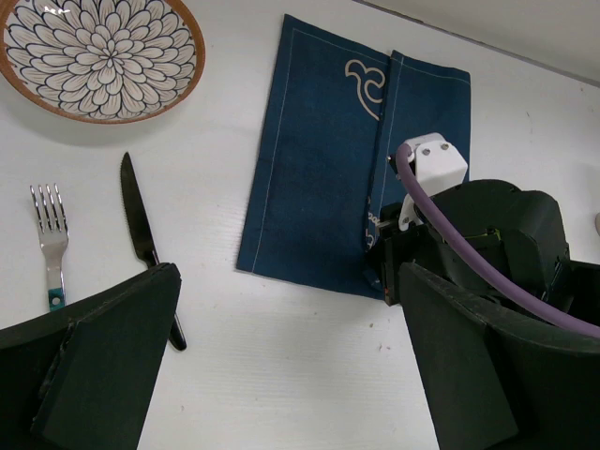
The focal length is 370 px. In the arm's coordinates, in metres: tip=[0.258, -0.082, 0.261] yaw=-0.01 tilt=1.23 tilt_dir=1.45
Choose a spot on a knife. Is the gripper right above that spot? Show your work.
Knife: pixel (138, 224)
Where the gripper would land: (222, 321)
Offset right in the image ≈ -0.093 m
Offset up in the image ≈ 0.094 m
Image right, in the arm's axes = (cos(yaw), sin(yaw)) = (cos(-0.01), sin(-0.01)) = (1.000, -0.010)
Image up, in the arm's axes = (-sin(yaw), cos(yaw)) = (0.010, 1.000)
Move = offset right * image right + offset up * image up = -0.093 * (1.000, -0.010) + 0.094 * (0.010, 1.000) = (-0.092, 0.095) m
New position = tip + move = (0.258, -0.082) + (-0.092, 0.095) = (0.166, 0.013) m
Length of the move = sqrt((-0.092)^2 + 0.095^2) = 0.132 m
Lined up (within 0.02 m)? 0.132 >= 0.02, so no
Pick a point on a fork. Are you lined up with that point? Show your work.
Fork: pixel (52, 230)
Where the gripper would land: (222, 321)
Offset right in the image ≈ -0.168 m
Offset up in the image ≈ 0.081 m
Image right, in the arm's axes = (cos(yaw), sin(yaw)) = (cos(-0.01), sin(-0.01)) = (1.000, -0.010)
Image up, in the arm's axes = (-sin(yaw), cos(yaw)) = (0.010, 1.000)
Move = offset right * image right + offset up * image up = -0.168 * (1.000, -0.010) + 0.081 * (0.010, 1.000) = (-0.167, 0.083) m
New position = tip + move = (0.258, -0.082) + (-0.167, 0.083) = (0.091, 0.001) m
Length of the move = sqrt((-0.167)^2 + 0.083^2) = 0.186 m
Lined up (within 0.02 m)? 0.186 >= 0.02, so no
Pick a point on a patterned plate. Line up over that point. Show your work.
Patterned plate: pixel (98, 61)
Where the gripper would land: (222, 321)
Offset right in the image ≈ -0.156 m
Offset up in the image ≈ 0.276 m
Image right, in the arm's axes = (cos(yaw), sin(yaw)) = (cos(-0.01), sin(-0.01)) = (1.000, -0.010)
Image up, in the arm's axes = (-sin(yaw), cos(yaw)) = (0.010, 1.000)
Move = offset right * image right + offset up * image up = -0.156 * (1.000, -0.010) + 0.276 * (0.010, 1.000) = (-0.153, 0.278) m
New position = tip + move = (0.258, -0.082) + (-0.153, 0.278) = (0.105, 0.196) m
Length of the move = sqrt((-0.153)^2 + 0.278^2) = 0.317 m
Already lined up (within 0.02 m)? 0.317 >= 0.02, so no
